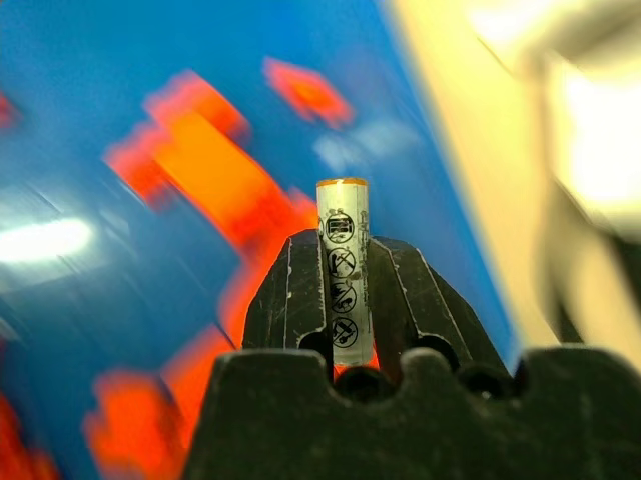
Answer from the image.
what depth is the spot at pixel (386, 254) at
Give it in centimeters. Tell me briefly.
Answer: The depth of the spot at pixel (386, 254) is 9.0 cm.
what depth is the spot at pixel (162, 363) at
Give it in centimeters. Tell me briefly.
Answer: The depth of the spot at pixel (162, 363) is 16.5 cm.
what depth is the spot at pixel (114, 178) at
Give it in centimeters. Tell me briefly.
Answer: The depth of the spot at pixel (114, 178) is 17.7 cm.
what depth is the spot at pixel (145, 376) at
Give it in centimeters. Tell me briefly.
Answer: The depth of the spot at pixel (145, 376) is 16.2 cm.
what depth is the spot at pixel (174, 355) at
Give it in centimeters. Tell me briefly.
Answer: The depth of the spot at pixel (174, 355) is 16.7 cm.
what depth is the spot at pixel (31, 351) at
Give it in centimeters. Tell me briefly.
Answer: The depth of the spot at pixel (31, 351) is 15.5 cm.
